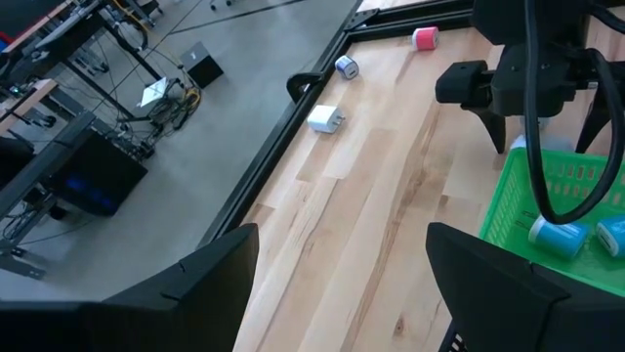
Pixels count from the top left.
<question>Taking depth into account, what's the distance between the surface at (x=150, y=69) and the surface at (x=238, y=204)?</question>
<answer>approx. 3.33m</answer>
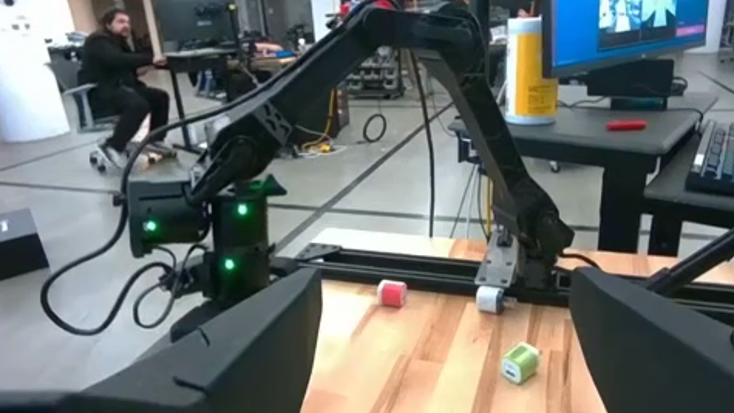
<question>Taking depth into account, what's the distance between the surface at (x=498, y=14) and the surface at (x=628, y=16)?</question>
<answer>approx. 0.27m</answer>
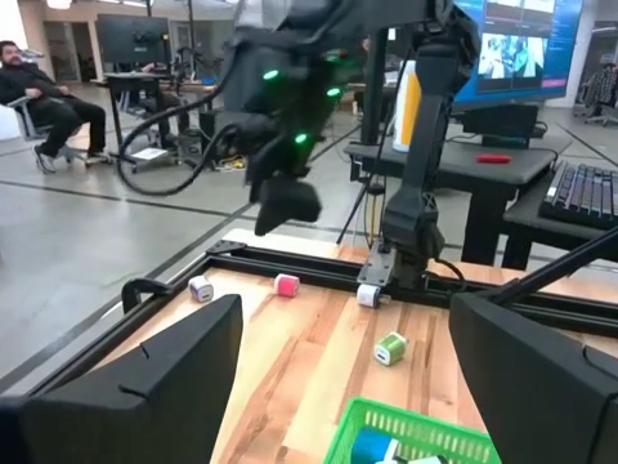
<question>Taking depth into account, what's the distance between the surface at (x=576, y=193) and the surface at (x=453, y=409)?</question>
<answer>approx. 0.68m</answer>
